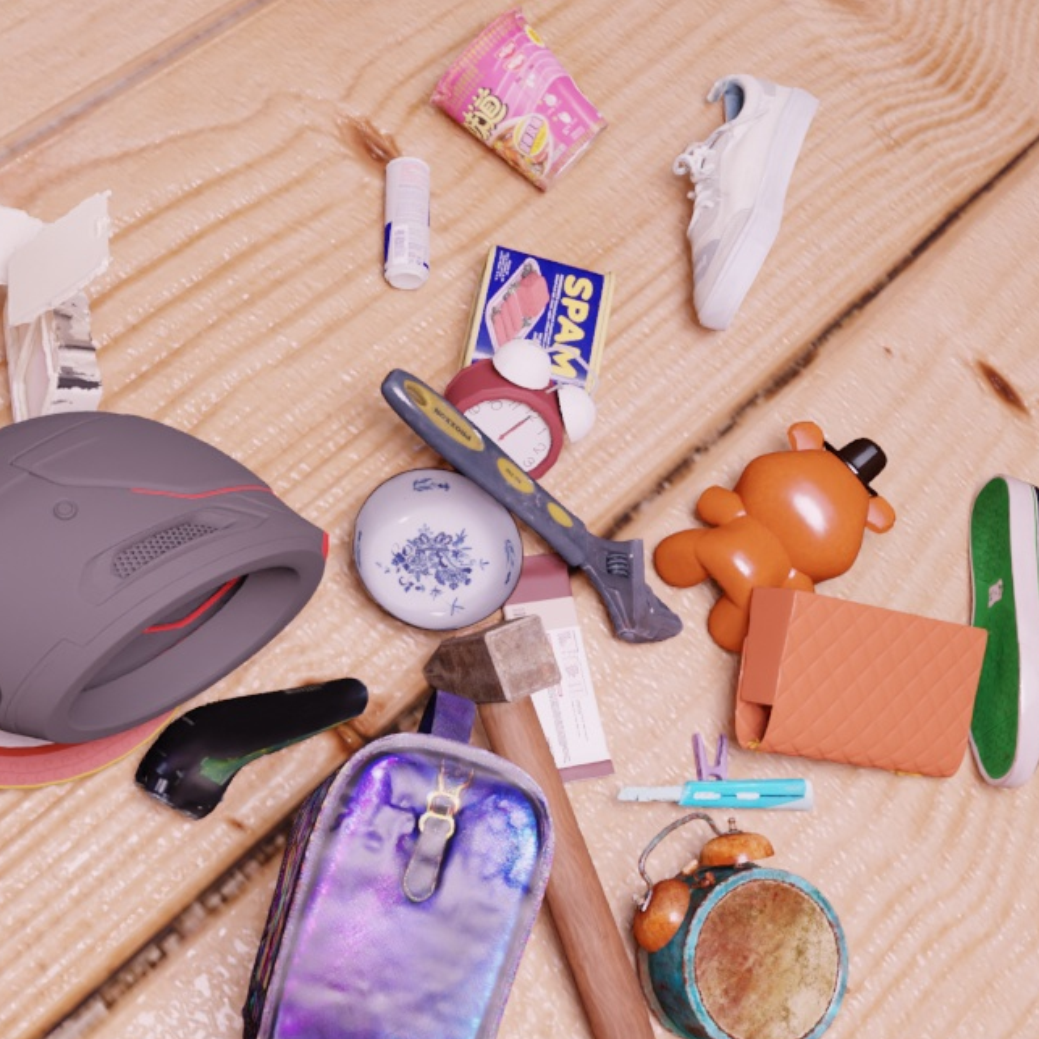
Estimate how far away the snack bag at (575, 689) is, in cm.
100.0
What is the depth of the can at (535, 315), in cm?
106.0
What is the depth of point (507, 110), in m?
1.060
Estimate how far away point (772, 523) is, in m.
0.988
